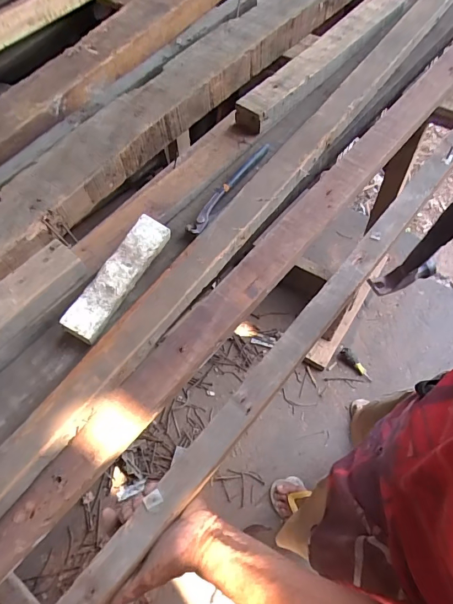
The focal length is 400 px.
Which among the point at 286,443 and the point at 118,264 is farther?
the point at 286,443

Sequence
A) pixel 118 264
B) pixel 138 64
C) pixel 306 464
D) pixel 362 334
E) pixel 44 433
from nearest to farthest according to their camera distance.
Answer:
1. pixel 44 433
2. pixel 118 264
3. pixel 138 64
4. pixel 306 464
5. pixel 362 334

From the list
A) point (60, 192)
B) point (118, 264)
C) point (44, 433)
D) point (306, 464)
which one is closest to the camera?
point (44, 433)

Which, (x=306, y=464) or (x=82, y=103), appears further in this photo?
(x=306, y=464)

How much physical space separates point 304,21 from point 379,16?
15.8 cm

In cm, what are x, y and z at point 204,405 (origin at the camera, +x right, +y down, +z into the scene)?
(-7.2, 34.0, 130.5)

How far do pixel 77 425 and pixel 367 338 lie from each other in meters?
1.135

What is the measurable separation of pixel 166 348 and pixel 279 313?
942mm

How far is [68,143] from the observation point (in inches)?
26.20

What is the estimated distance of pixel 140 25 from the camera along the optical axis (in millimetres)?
793

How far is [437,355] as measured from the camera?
1.344 metres

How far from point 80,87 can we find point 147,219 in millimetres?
378

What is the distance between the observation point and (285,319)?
1.439m

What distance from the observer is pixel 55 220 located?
0.636 meters

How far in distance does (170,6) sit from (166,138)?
13.07 inches

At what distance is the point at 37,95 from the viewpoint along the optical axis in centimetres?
74.9

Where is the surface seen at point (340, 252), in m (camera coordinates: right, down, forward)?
(0.473, -0.206, 1.641)

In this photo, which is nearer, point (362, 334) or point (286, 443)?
point (286, 443)

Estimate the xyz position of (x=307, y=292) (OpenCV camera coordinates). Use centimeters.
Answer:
(30.7, -3.4, 149.9)

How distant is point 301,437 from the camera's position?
126.4cm

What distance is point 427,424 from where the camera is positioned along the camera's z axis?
35.9cm

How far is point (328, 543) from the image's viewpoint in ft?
1.639

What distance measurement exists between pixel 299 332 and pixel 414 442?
0.202 m
